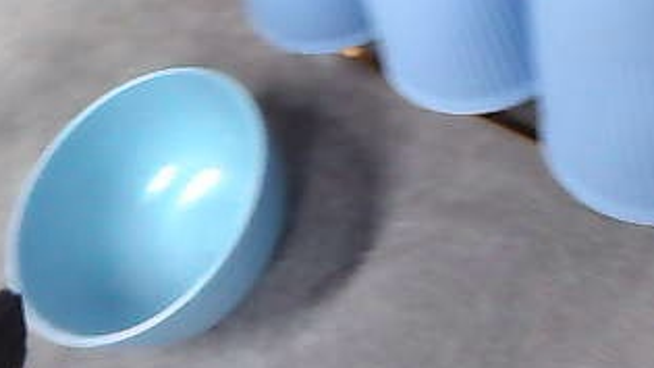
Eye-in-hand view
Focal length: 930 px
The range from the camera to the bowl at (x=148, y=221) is 42.1cm.
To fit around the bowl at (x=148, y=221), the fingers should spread 11.9cm.
